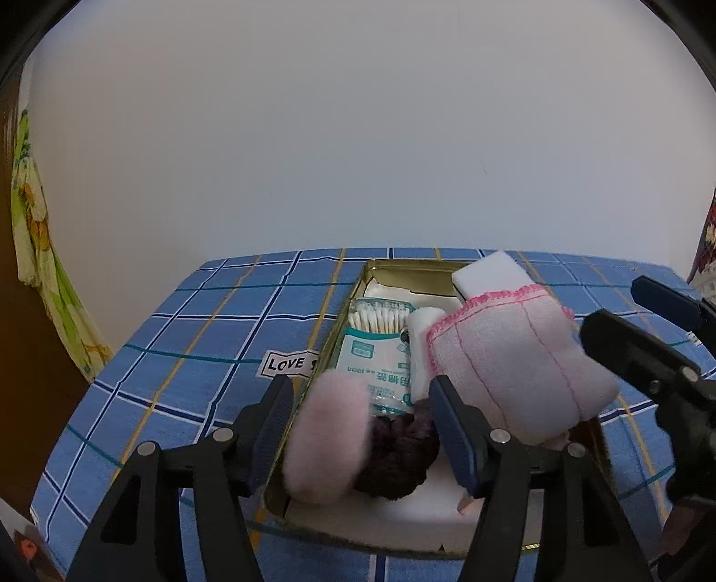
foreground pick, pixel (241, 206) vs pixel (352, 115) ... Pixel (352, 115).
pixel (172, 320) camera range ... 403 mm.
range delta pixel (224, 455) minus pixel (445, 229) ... -436 mm.
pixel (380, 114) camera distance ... 403 mm.
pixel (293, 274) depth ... 483 mm.
